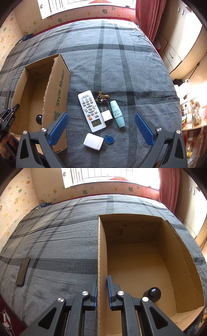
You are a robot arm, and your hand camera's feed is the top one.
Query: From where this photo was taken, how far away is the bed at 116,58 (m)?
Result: 0.348 metres, roughly.
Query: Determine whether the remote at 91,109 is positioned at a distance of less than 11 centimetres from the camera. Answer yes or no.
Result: no
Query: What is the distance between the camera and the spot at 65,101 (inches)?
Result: It's roughly 10.0 inches from the lens.
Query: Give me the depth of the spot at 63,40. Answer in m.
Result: Close to 0.451 metres.
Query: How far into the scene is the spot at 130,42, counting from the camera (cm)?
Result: Roughly 41.5 centimetres.
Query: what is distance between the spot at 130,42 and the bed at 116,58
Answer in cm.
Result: Estimated: 19.8 centimetres.
